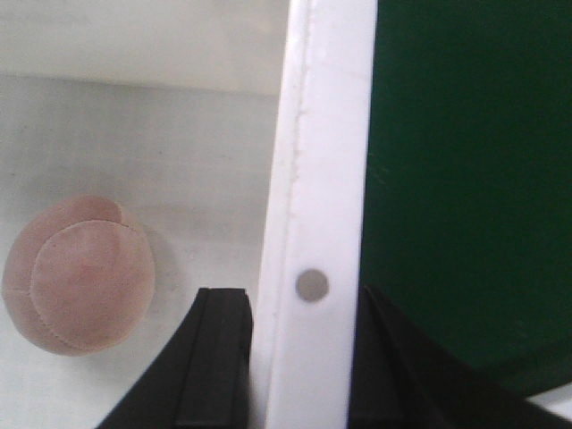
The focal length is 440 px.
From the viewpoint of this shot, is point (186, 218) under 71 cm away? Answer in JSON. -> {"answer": true}
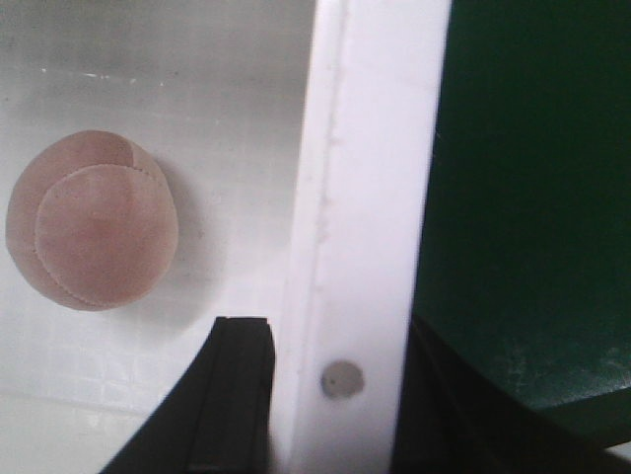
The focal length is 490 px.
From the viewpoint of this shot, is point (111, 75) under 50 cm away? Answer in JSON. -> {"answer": true}
